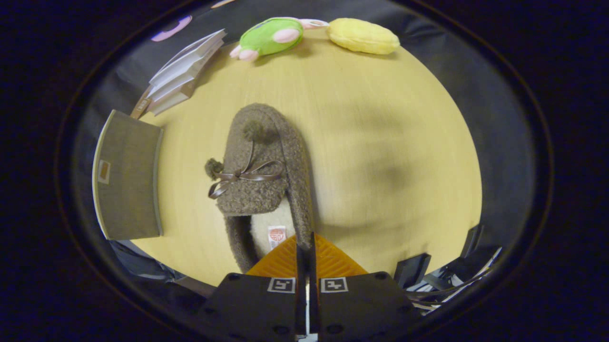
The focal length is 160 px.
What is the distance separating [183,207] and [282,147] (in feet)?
0.69

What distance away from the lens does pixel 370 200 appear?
0.18 m

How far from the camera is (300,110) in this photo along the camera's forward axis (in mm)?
205

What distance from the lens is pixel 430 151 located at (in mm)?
175

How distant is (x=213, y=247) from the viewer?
0.18 meters

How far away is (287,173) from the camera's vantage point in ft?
0.45

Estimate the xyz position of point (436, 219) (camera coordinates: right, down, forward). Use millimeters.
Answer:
(185, 71, 161)

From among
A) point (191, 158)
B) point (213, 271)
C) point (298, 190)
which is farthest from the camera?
point (191, 158)

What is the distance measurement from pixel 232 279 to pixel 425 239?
234 millimetres

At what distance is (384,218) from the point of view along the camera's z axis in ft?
0.56

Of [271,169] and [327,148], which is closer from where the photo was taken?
[271,169]

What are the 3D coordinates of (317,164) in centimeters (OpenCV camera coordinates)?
(1.0, -1.8, 18.9)

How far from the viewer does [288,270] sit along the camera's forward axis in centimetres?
8.0

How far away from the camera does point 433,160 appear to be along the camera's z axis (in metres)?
0.17

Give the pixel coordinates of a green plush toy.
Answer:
(269,36)

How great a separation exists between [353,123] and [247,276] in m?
0.22

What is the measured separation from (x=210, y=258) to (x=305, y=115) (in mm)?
286

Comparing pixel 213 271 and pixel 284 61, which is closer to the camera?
pixel 213 271
